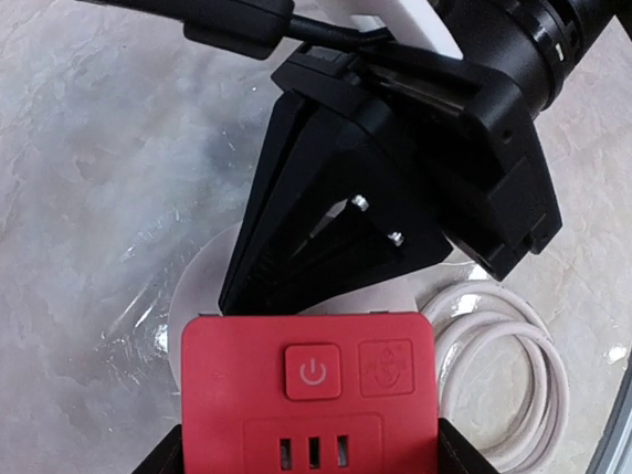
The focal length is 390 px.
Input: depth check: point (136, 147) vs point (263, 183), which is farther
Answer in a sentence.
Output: Point (136, 147) lies farther out.
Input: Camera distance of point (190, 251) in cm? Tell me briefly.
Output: Estimated at 18 centimeters.
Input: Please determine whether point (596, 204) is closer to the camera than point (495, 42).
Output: no
